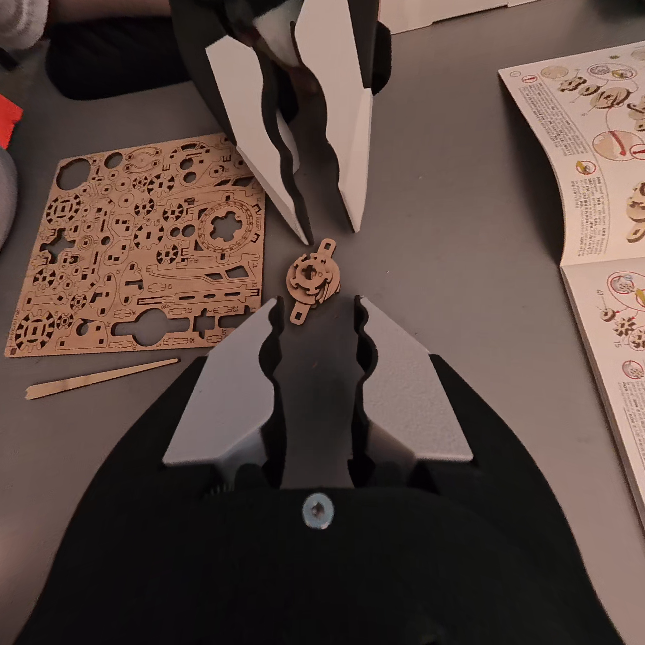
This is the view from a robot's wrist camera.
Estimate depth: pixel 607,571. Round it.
About 11 cm.

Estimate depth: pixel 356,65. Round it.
About 12 cm.

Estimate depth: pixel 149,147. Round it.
About 21 cm.

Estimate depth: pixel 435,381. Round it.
About 8 cm.

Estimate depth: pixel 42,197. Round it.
About 22 cm.

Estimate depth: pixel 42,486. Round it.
About 16 cm.

